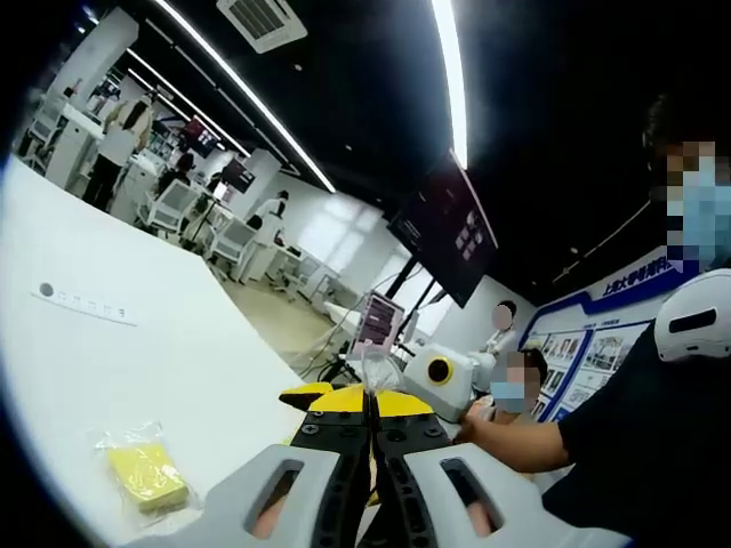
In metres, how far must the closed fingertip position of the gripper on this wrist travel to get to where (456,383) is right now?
0.125

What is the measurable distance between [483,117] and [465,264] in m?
1.654

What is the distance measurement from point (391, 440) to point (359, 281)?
4970 millimetres

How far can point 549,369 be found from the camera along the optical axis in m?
2.013

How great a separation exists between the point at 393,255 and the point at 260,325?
321.6 centimetres

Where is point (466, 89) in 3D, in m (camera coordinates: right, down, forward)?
(0.666, -1.273, 1.210)

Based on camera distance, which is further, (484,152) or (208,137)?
(208,137)

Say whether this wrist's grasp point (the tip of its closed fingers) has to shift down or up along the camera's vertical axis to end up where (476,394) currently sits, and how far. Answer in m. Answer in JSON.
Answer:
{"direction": "down", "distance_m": 0.073}

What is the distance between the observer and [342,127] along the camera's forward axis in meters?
3.104

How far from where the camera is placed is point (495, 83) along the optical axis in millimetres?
1239

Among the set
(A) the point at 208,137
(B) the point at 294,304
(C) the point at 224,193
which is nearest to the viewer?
(A) the point at 208,137

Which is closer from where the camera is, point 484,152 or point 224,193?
point 484,152

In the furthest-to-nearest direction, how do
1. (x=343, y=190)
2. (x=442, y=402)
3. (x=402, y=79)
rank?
(x=343, y=190), (x=402, y=79), (x=442, y=402)

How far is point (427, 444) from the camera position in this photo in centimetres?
5.7

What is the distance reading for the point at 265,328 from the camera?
259.8cm

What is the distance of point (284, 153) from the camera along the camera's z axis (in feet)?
17.298

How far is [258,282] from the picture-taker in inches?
159.35

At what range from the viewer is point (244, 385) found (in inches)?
18.09

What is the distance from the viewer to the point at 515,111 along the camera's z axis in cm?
136.3

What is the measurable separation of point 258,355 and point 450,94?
1.863m

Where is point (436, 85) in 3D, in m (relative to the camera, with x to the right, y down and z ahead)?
(0.609, -1.722, 1.645)

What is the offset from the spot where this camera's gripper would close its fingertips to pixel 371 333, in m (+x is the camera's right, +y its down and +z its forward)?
(0.008, 0.162, 0.713)

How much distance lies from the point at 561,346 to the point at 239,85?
5.694 m

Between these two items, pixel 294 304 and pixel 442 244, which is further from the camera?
pixel 294 304

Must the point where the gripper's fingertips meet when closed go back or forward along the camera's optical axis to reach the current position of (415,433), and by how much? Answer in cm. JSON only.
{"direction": "back", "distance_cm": 6.0}

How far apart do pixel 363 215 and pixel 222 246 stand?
349.0 cm

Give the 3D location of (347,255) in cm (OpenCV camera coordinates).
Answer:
(-48.3, -40.5, 521.6)
